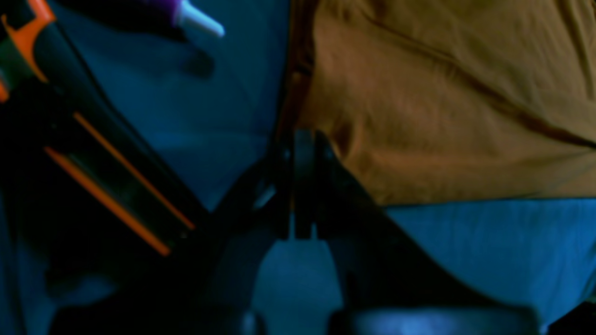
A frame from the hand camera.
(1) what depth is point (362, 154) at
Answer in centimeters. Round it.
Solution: 15 cm
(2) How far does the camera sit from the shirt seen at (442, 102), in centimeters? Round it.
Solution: 17 cm
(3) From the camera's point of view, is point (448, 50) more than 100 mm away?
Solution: Yep
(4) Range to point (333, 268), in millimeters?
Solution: 157 mm
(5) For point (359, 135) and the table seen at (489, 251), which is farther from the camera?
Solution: The table seen at (489, 251)
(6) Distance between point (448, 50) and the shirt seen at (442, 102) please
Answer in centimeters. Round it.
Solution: 3 cm
